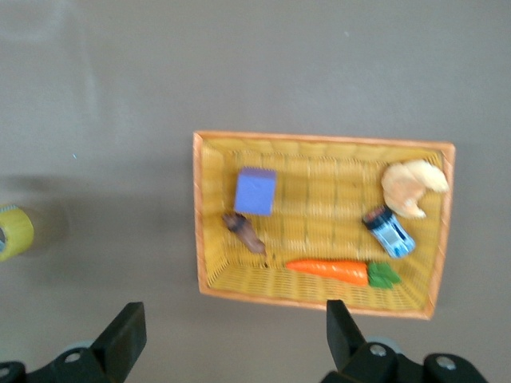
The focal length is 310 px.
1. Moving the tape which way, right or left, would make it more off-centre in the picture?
Left
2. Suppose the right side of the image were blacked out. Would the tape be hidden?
No
